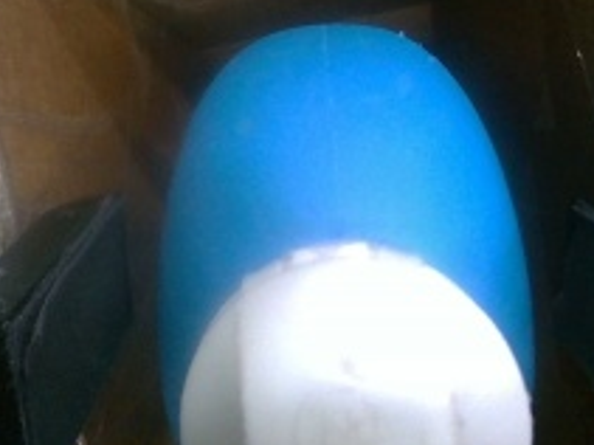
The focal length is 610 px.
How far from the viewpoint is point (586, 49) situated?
0.360ft

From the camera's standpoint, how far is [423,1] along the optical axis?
206mm

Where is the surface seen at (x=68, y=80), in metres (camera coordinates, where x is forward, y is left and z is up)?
(0.111, 0.042, 0.026)

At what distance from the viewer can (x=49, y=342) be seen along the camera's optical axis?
0.226 ft

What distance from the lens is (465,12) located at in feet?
0.580

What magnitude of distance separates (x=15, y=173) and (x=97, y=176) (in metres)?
0.029

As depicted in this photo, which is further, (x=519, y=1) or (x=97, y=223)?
(x=519, y=1)

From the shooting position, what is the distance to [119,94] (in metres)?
0.133

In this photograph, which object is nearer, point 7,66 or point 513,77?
point 7,66

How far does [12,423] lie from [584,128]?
0.106 metres

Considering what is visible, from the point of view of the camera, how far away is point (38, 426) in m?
0.067

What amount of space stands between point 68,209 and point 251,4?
117mm

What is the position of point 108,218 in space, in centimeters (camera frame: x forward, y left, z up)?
(8.5, 2.6, 0.1)

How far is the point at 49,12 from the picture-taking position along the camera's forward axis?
107 mm

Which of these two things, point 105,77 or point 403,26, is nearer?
point 105,77

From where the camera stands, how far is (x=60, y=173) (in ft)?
0.299

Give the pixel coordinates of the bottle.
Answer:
(347,260)

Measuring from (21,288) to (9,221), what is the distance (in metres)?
0.015
